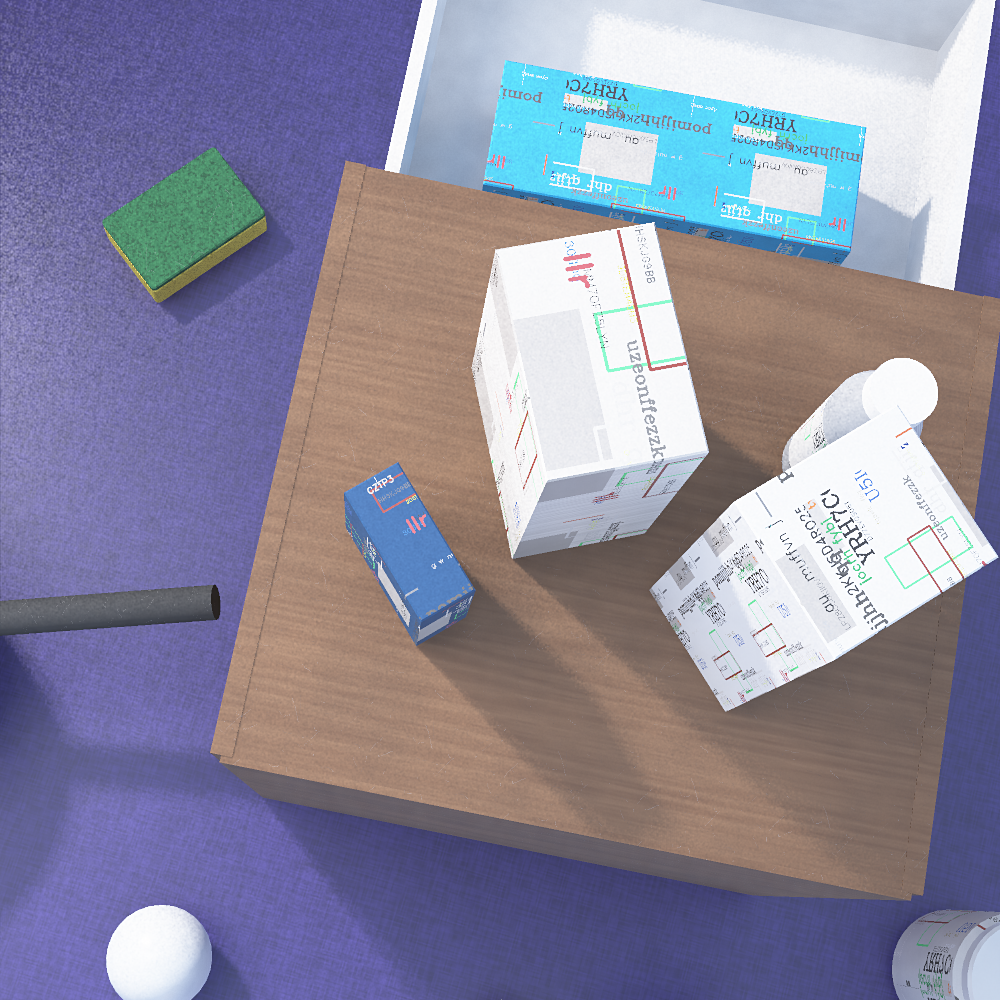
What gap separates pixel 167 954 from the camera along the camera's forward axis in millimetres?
1104

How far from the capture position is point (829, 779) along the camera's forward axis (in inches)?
34.05

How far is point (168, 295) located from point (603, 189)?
1.362ft

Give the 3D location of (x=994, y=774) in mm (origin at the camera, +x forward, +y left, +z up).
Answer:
(1233, -346, -192)

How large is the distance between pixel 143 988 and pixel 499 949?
0.24 m

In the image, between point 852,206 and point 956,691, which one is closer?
point 852,206

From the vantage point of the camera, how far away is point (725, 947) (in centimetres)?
119.4

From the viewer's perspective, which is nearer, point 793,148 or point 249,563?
point 793,148

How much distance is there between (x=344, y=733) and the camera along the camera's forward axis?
852mm

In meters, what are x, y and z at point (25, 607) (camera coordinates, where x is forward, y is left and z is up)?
(1.086, 0.292, -0.066)

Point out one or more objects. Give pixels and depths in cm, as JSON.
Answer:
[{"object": "box", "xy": [677, 161], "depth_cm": 97.1}]

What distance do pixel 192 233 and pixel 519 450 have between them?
545mm

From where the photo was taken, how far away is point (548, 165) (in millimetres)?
965

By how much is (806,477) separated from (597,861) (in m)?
0.53

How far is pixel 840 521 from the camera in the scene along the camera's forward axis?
2.216 ft

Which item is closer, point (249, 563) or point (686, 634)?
point (686, 634)

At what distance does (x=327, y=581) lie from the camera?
2.846 feet

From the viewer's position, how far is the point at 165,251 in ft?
4.05
